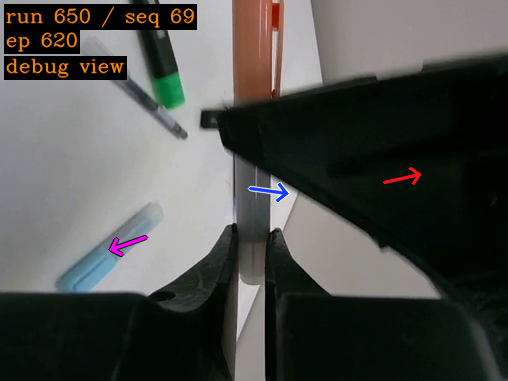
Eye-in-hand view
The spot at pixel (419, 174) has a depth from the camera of 9.4 cm.
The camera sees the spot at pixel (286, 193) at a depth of 74.0 cm.
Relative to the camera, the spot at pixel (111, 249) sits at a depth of 31.9 cm.
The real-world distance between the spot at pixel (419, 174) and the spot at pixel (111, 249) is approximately 29.5 cm.
